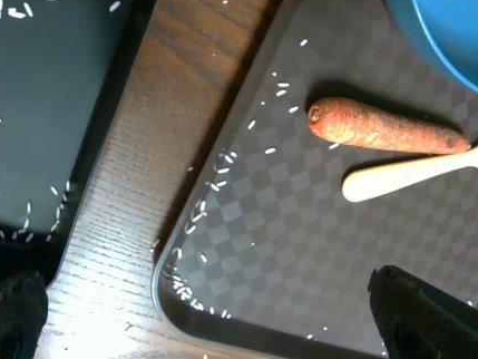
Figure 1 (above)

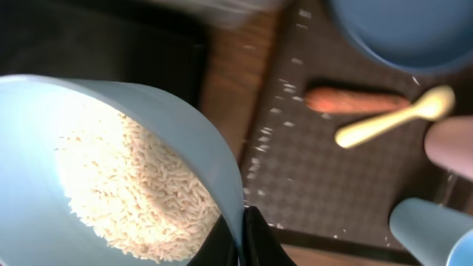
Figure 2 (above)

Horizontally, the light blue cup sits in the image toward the left.
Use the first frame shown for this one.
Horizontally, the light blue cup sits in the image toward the right.
